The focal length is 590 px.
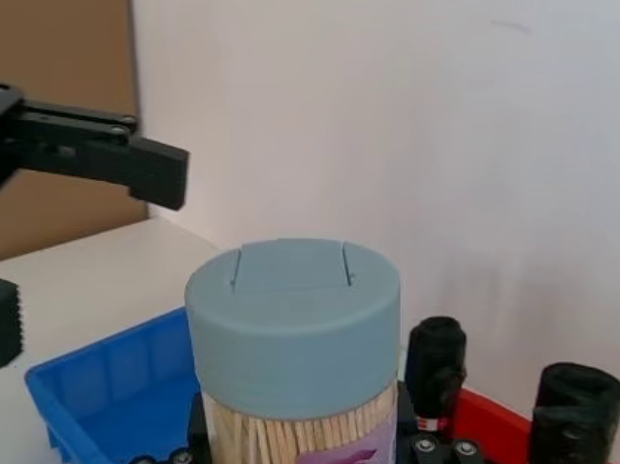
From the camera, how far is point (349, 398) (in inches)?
4.48

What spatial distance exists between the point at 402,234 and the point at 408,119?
12.2cm

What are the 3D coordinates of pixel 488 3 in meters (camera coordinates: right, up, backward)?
(0.148, 0.190, -0.487)

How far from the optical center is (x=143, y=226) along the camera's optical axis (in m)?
0.912

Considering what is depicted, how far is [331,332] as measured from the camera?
10.9 cm

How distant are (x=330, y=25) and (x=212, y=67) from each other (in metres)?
0.206

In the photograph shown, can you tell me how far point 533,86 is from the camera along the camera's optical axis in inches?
18.91

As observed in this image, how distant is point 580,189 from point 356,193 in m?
0.238

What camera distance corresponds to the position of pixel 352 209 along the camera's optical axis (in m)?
0.657

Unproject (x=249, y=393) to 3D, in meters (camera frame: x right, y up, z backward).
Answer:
(-0.012, -0.031, -0.113)

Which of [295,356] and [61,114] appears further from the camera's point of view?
[61,114]

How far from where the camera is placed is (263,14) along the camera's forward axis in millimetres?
663

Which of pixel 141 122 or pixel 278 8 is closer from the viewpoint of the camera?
pixel 278 8

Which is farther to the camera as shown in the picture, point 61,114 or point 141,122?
point 141,122

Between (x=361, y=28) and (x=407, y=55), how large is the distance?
60mm

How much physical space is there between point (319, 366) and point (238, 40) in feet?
2.150

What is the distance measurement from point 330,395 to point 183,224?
2.718 feet

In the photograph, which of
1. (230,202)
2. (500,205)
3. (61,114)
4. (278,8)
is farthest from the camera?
(230,202)

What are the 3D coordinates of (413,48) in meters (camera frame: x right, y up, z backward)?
(0.096, 0.172, -0.547)

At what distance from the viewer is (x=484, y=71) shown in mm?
506

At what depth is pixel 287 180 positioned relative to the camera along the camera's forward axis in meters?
0.718

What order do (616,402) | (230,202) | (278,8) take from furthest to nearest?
(230,202), (278,8), (616,402)

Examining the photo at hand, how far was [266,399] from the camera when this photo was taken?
11.2 centimetres
